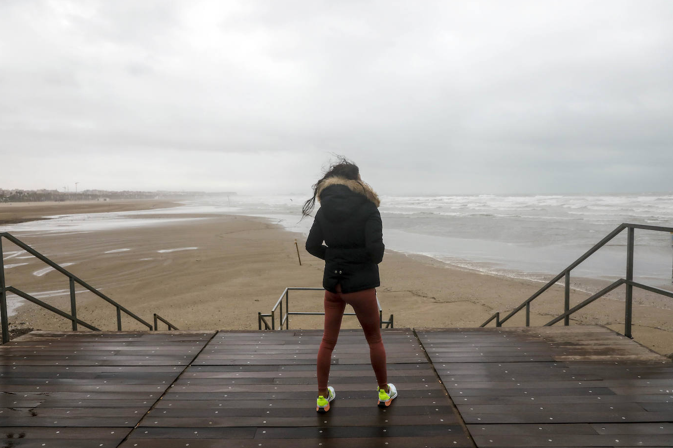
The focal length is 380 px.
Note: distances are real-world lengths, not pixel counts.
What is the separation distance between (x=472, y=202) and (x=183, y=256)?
2086 inches

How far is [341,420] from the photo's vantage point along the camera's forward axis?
9.19 ft

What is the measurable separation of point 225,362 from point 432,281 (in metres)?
9.15

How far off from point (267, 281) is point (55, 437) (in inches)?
371

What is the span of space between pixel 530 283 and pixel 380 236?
34.7 ft

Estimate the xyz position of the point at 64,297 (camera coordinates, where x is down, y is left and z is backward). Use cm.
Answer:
(194, 721, -1009)

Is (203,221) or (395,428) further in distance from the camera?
(203,221)

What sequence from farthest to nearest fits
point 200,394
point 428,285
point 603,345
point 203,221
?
point 203,221 > point 428,285 > point 603,345 > point 200,394

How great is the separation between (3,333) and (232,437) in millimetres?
3386

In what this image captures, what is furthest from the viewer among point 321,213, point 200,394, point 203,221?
point 203,221

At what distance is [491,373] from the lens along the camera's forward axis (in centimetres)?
351

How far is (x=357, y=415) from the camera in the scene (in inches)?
113

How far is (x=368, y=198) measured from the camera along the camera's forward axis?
8.77 feet

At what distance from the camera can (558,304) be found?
9744 mm

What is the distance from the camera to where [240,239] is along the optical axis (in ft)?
68.0

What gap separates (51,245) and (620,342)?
21312 millimetres

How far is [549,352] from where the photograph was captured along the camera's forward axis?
393 cm

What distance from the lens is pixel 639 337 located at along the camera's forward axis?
7.40m

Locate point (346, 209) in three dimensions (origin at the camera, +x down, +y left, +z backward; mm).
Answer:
(-98, -69, -2601)

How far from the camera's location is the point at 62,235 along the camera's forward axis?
21.4 m

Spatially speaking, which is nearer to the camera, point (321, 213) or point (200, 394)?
point (321, 213)

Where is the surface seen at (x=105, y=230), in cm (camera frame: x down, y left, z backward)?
(42, 1427, -2355)

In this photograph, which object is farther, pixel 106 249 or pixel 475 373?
pixel 106 249
